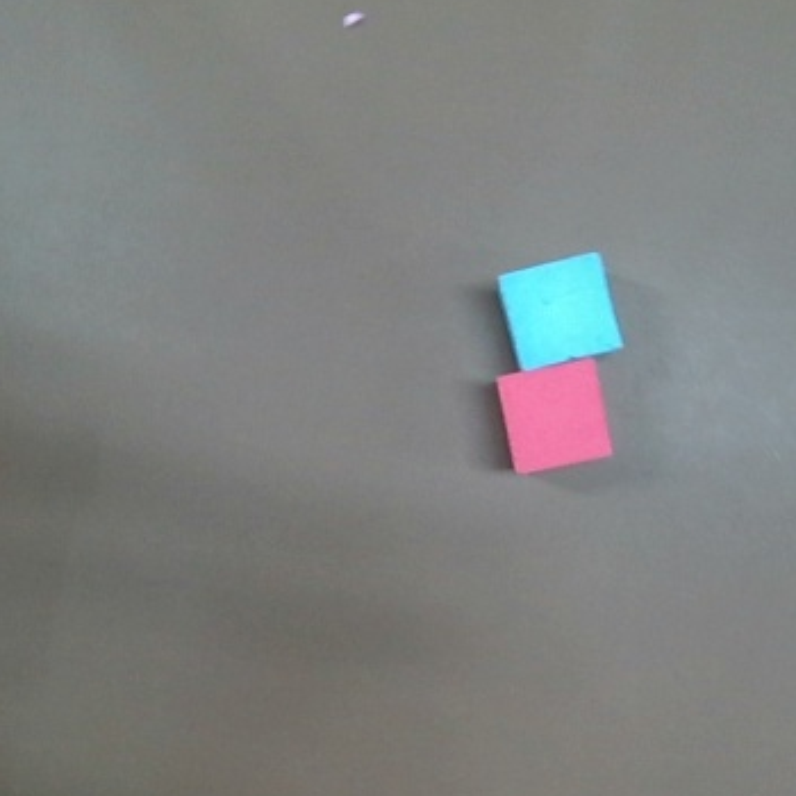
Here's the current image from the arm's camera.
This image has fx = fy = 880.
Which way should the wrist camera pan, right or left, to push the light blue cube near column 560, row 303 out of the image soonest?
Answer: left
Which vertical line of a 3x3 composition grid lies farther from the red-pink cube near column 556, row 412: right or left?
Answer: left
